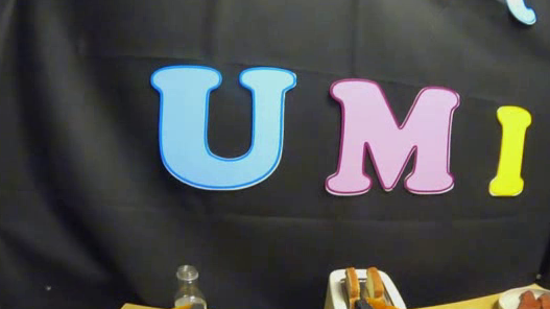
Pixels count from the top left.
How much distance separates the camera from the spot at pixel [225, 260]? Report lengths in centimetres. 74.7 centimetres
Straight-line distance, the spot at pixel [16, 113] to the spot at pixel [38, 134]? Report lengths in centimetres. 10.0 centimetres
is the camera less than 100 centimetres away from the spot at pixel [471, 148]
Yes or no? yes
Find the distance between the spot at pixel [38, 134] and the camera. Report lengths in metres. 0.680 metres
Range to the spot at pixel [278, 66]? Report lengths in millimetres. 744 millimetres
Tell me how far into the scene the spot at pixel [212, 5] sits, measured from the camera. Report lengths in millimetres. 721 millimetres
